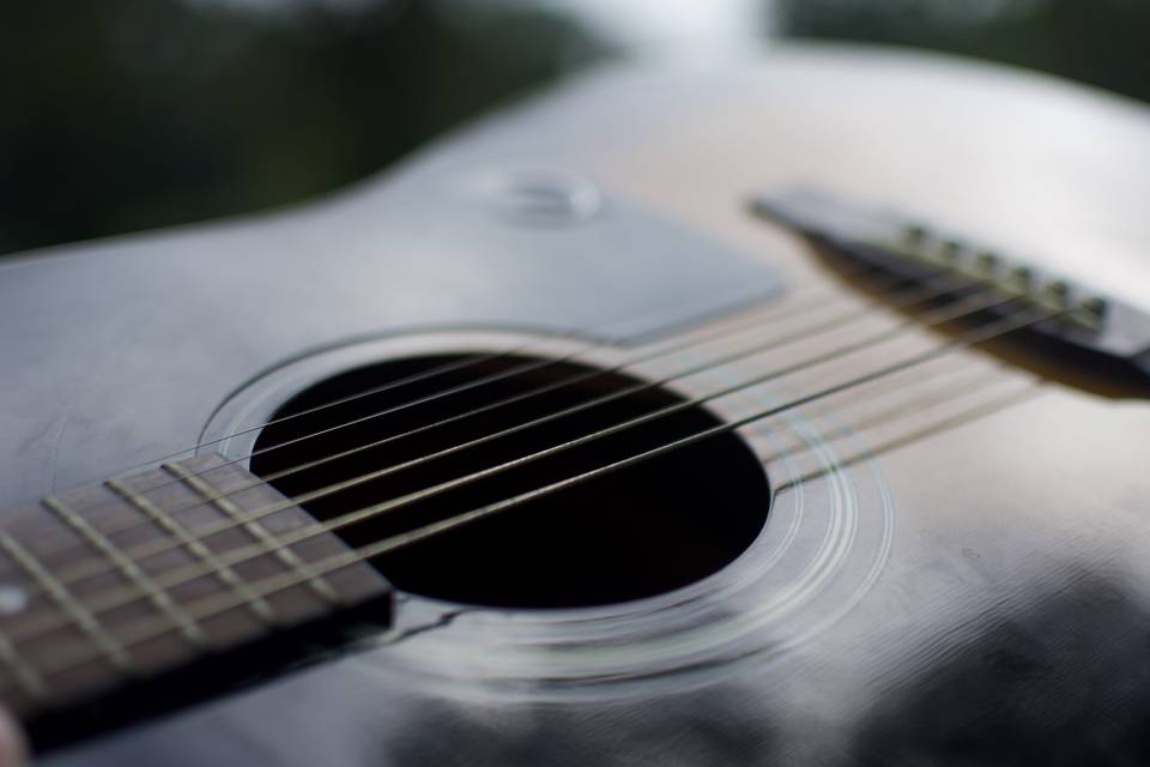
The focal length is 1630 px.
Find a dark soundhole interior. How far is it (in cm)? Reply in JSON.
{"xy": [543, 531], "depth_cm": 37.9}
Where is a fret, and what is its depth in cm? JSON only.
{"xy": [254, 530], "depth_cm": 25.8}
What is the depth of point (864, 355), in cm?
35.2
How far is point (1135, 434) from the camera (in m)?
0.331
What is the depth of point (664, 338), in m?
0.356
